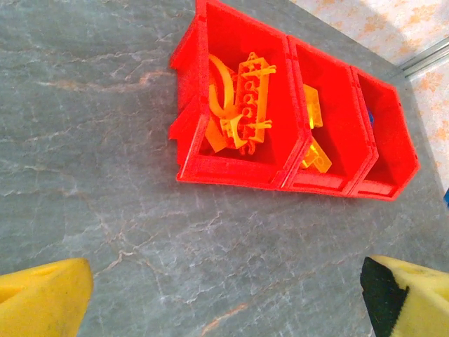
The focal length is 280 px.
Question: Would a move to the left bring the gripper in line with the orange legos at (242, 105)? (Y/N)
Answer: N

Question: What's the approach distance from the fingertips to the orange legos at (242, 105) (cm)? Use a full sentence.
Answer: Along the gripper's pointing direction, the orange legos at (242, 105) lies ahead of the fingertips by 25.0 centimetres.

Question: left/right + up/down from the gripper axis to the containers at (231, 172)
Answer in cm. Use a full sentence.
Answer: Aligning the claw with the containers at (231, 172) in gripper coordinates takes 0.7 centimetres to the right and 5.0 centimetres down.

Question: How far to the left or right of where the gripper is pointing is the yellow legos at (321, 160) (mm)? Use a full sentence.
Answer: Lining my fingers up with the yellow legos at (321, 160) takes a sideways move of 131 millimetres to the right.

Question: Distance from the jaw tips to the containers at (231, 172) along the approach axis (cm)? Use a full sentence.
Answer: The forward offset of the containers at (231, 172) from the gripper's fingertips along the approach axis is 17.6 centimetres.

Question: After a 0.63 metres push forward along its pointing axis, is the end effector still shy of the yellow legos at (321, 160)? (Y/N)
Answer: N

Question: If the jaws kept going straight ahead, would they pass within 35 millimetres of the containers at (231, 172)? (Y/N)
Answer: N

